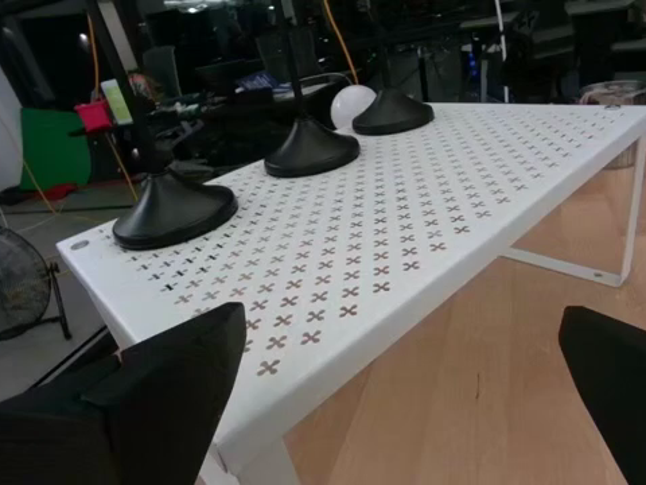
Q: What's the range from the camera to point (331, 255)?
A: I'd estimate 184 mm.
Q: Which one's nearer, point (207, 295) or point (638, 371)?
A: I'd say point (638, 371).
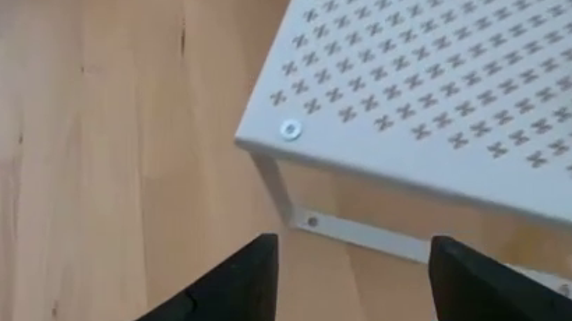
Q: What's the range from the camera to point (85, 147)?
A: I'd estimate 367 mm.
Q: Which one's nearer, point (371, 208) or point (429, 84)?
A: I'd say point (429, 84).
